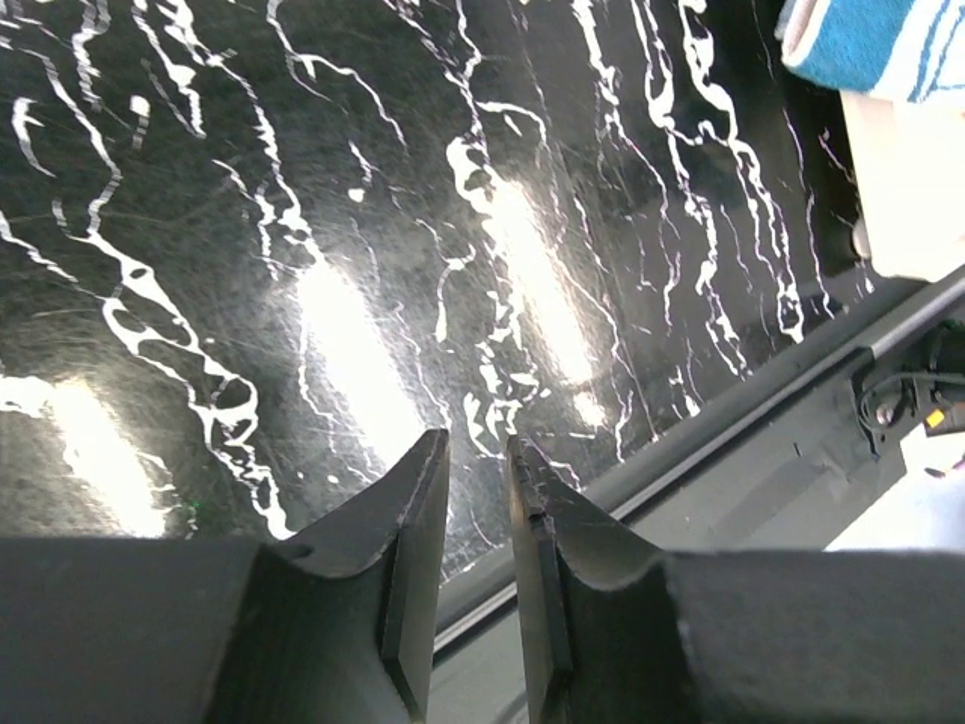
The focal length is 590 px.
Straight-line range from the fingertips to the blue towel located at 882,49: 12.9 in.
